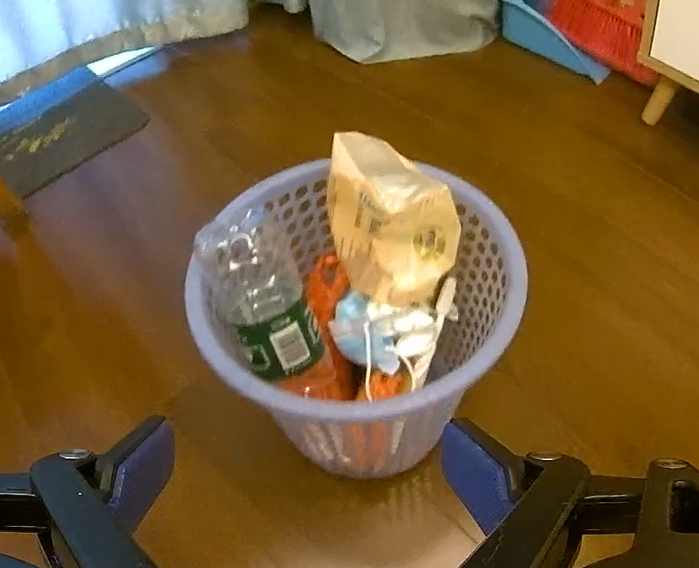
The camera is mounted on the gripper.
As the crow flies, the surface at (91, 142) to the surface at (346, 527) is 772 millimetres.
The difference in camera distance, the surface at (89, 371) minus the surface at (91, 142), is -321 millimetres.
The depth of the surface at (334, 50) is 1042 millimetres.
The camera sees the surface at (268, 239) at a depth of 359 millimetres.
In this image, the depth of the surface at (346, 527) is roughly 446 millimetres.
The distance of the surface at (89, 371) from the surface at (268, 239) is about 338 millimetres.
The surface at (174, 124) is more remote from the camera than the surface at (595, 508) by 829 millimetres.
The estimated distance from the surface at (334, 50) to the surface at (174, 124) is 350 millimetres.
